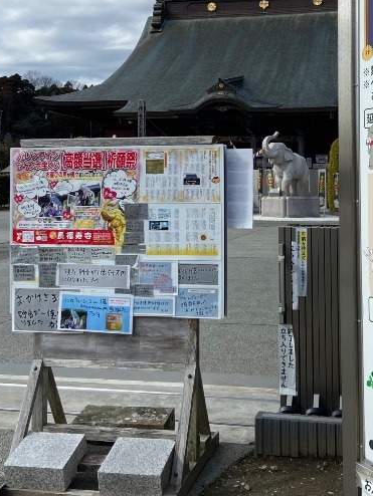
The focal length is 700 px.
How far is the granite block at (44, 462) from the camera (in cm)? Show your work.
Opposite edges: (4, 462), (80, 462)
Actual size ≈ 36.3 cm
Size in the image = 80 - 4 = 76 px
Distance from the camera = focal length * actual size / size in the image = 700 * 36.3 / 76 = 334.3 cm
